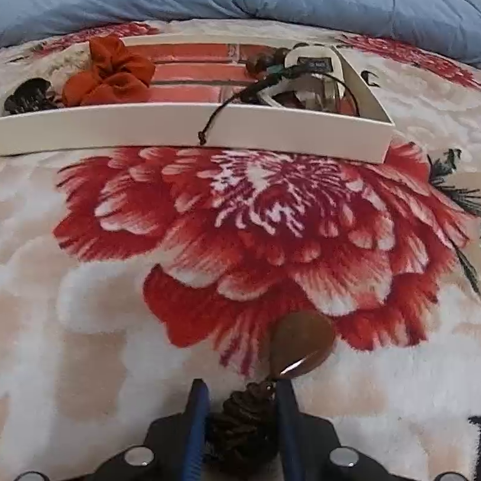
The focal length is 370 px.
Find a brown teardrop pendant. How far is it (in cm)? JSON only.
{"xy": [301, 342], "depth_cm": 14.2}
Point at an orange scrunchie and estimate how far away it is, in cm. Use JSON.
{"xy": [109, 73], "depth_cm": 25.2}
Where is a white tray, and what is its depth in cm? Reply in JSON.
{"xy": [180, 138], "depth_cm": 23.5}
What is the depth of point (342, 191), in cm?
21.3
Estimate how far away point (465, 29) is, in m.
0.514
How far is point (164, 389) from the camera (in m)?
0.132
